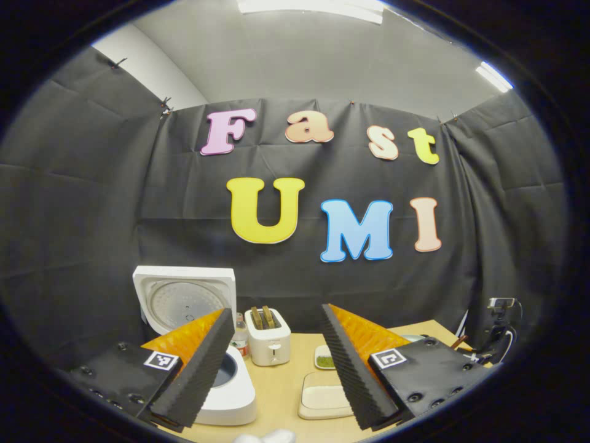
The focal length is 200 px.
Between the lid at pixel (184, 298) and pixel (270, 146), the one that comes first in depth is the lid at pixel (184, 298).
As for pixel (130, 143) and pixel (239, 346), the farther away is pixel (130, 143).
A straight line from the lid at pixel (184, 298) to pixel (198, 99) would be 2992 millimeters long.
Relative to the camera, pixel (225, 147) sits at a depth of 926 millimeters.
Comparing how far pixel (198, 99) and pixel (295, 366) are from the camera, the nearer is pixel (295, 366).
